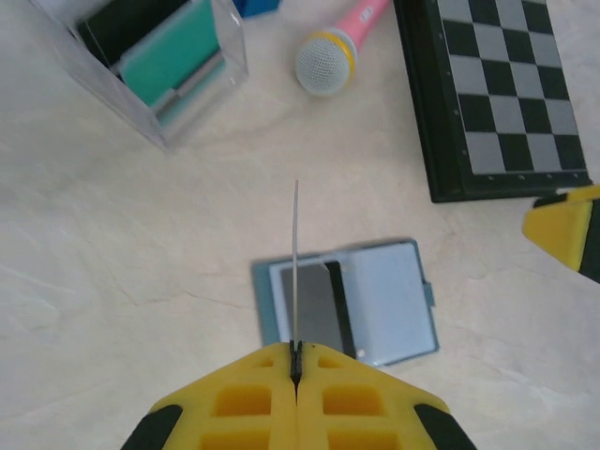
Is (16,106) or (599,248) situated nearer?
(599,248)

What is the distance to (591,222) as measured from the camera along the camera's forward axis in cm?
17.1

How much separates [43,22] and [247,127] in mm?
170

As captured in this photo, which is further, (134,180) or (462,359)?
(462,359)

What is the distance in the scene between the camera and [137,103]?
250 millimetres

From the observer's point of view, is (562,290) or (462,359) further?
(562,290)

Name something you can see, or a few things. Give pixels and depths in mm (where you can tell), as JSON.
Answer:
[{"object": "card holder", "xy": [347, 314], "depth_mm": 306}, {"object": "grey card", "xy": [314, 305], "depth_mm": 298}, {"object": "credit card", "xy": [294, 277]}, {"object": "pale table", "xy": [122, 281], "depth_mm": 264}, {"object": "blue block", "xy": [253, 7]}, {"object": "pink toy microphone", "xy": [337, 47], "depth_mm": 299}]

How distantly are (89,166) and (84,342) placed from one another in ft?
0.413

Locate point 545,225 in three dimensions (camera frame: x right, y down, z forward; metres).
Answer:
(0.132, 0.000, 0.193)

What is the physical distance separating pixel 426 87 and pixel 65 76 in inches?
12.55

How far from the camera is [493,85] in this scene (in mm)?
366

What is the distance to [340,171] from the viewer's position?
0.338 meters

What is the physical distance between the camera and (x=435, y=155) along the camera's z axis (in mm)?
361

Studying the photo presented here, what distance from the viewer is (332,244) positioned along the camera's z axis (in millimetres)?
323

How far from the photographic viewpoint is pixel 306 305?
11.64 inches

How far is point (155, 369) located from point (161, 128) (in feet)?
0.582

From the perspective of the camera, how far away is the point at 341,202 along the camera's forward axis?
333mm

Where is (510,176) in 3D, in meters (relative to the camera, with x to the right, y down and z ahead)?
(0.208, -0.048, 0.352)
